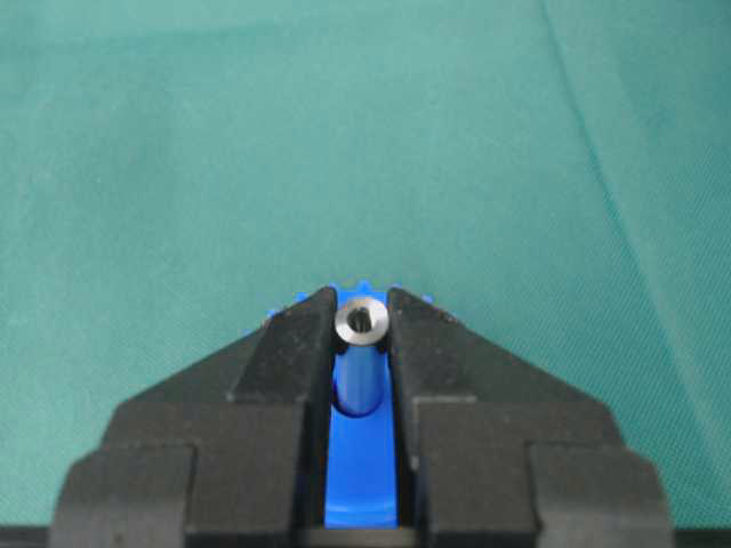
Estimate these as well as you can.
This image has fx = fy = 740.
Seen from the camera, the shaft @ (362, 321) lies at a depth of 0.147 m.
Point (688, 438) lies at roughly 0.222 m from the camera.
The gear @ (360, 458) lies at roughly 0.180 m from the camera.
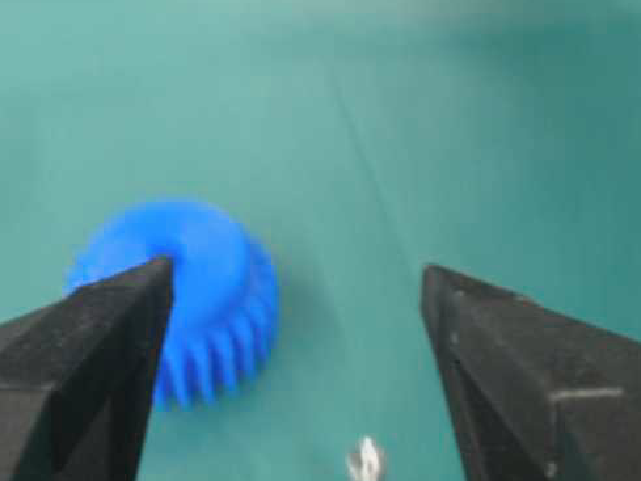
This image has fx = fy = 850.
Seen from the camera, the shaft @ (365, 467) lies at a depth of 0.293 m.
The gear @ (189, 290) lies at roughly 0.298 m from the camera.
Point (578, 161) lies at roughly 0.414 m from the camera.
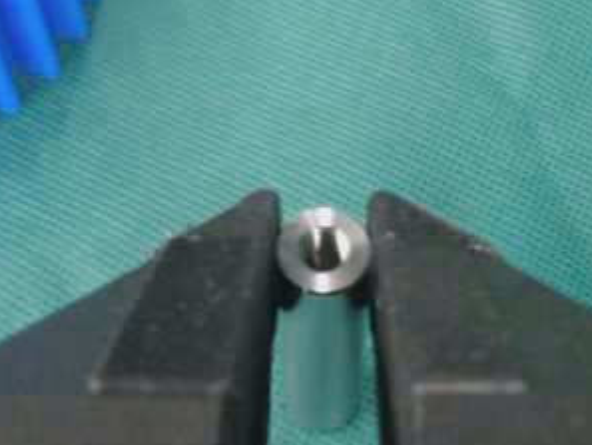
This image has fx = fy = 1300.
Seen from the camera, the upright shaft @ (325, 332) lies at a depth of 0.151 m.
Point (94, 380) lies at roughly 0.098 m from the camera.
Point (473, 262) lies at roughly 0.126 m from the camera.
